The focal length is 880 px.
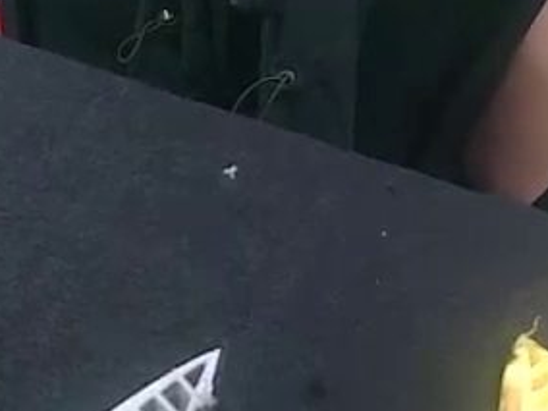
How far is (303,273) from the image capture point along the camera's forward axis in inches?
14.16

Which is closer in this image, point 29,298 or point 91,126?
point 29,298

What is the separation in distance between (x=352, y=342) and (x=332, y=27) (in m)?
0.245

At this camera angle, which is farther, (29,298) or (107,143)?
(107,143)

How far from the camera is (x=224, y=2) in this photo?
1.729 feet

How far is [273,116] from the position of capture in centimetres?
54.4

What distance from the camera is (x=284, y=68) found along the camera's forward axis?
527mm

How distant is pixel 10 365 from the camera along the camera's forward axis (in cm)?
28.8

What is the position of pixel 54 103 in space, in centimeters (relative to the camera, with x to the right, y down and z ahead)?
(-10.7, -5.0, 43.8)

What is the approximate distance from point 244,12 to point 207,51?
0.036m

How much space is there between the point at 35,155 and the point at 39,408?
150 mm

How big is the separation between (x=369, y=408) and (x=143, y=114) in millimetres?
209

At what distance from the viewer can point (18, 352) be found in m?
0.293

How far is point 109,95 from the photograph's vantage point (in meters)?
0.455

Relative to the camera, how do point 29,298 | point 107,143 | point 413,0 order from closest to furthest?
1. point 29,298
2. point 107,143
3. point 413,0

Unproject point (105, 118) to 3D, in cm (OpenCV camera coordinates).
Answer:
(-8.2, -4.2, 43.4)

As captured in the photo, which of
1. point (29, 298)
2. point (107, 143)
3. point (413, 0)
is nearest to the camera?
point (29, 298)

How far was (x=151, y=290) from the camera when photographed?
0.332 metres

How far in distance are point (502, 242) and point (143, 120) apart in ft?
0.607

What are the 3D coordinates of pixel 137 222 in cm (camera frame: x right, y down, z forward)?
(-5.6, 0.7, 36.6)

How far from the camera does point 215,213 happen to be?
0.384 metres

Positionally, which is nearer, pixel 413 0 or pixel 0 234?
pixel 0 234

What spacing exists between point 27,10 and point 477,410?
1.414 ft
